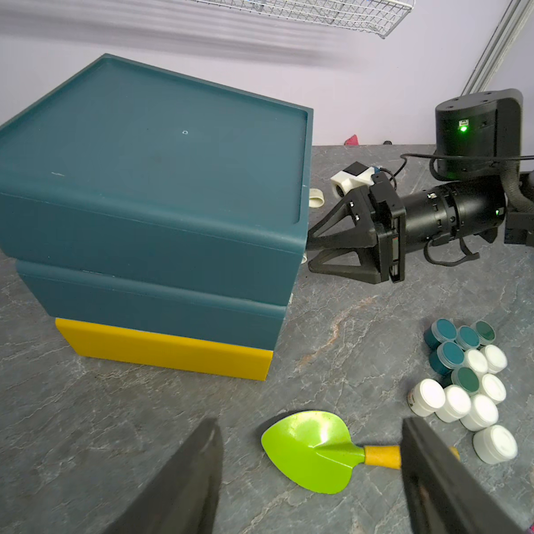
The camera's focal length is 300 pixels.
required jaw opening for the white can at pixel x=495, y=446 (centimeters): 4.6
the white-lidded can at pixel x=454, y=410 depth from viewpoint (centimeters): 35.9
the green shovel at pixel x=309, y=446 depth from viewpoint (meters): 0.319
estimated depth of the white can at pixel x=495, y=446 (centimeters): 34.2
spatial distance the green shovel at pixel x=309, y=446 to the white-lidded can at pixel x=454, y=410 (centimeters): 17.9
